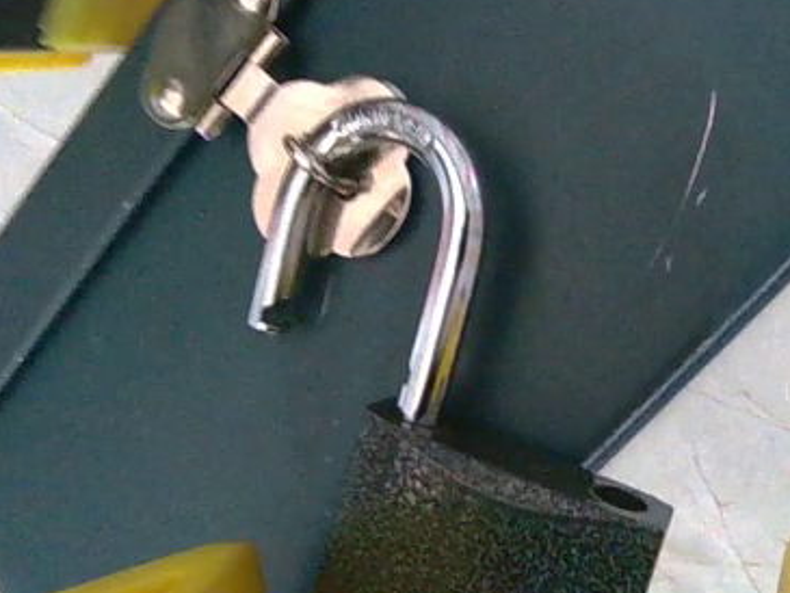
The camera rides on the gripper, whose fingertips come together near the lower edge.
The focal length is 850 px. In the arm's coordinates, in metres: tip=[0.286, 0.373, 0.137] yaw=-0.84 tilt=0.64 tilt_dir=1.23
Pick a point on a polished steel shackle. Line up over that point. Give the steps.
Polished steel shackle: at (446, 239)
Spot straight below the gripper: (518, 585)
Offset right in the picture ≈ -0.003 m
Offset up in the picture ≈ 0.037 m
Picture right, in the arm's axes = (cos(yaw), sin(yaw)) = (cos(-0.84), sin(-0.84)) = (0.667, -0.745)
Picture up, in the arm's axes = (-sin(yaw), cos(yaw)) = (0.745, 0.667)
Move = offset right · picture right + offset up · picture up = -0.003 · (0.667, -0.745) + 0.037 · (0.745, 0.667) = (0.026, 0.027) m
Goal = tip + move = (0.286, 0.373) + (0.026, 0.027) = (0.312, 0.400) m
Distance to move = √(0.026² + 0.027²) = 0.037 m
Already lined up (within 0.02 m)? 0.037 ≥ 0.02, so no
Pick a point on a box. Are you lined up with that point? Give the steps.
Box: at (754, 1)
Spot straight below the gripper: (518, 585)
Offset right in the picture ≈ 0.027 m
Offset up in the picture ≈ 0.060 m
Picture right, in the arm's axes = (cos(yaw), sin(yaw)) = (cos(-0.84), sin(-0.84)) = (0.667, -0.745)
Picture up, in the arm's axes = (-sin(yaw), cos(yaw)) = (0.745, 0.667)
Move = offset right · picture right + offset up · picture up = 0.027 · (0.667, -0.745) + 0.060 · (0.745, 0.667) = (0.063, 0.020) m
Goal = tip + move = (0.286, 0.373) + (0.063, 0.020) = (0.349, 0.393) m
Distance to move = √(0.063² + 0.020²) = 0.066 m
Lined up (within 0.02 m)? 0.066 ≥ 0.02, so no
